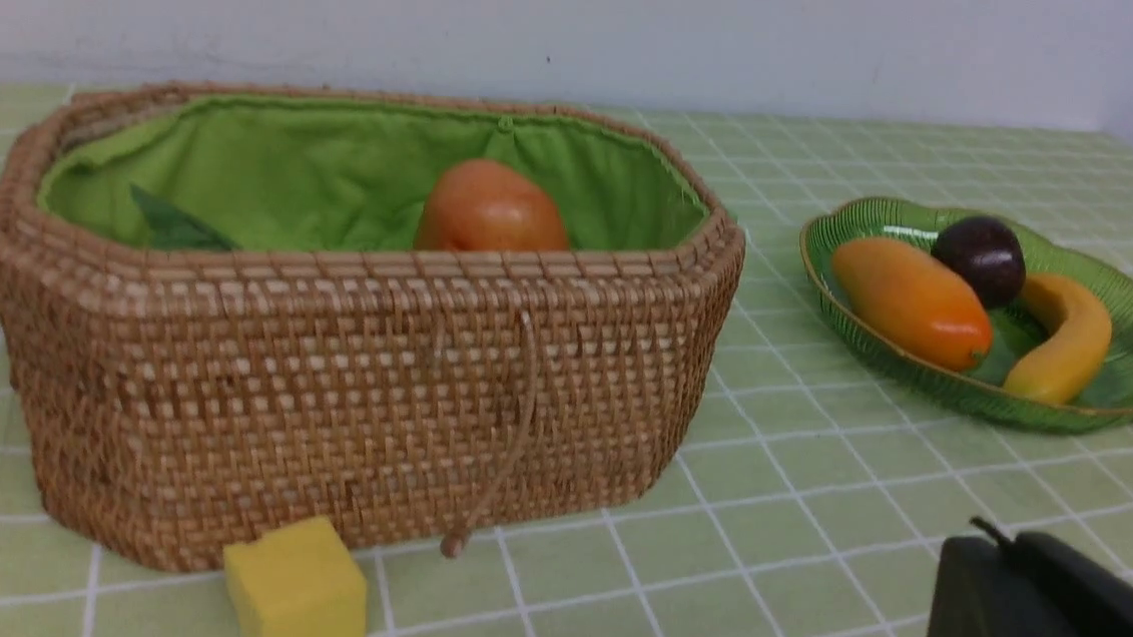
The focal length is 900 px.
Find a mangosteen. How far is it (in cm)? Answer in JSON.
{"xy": [977, 243], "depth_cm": 57.7}
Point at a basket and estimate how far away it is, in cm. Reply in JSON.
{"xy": [385, 387], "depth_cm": 30.3}
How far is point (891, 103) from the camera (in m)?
0.951
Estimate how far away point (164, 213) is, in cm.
36.4
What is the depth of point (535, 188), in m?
0.401
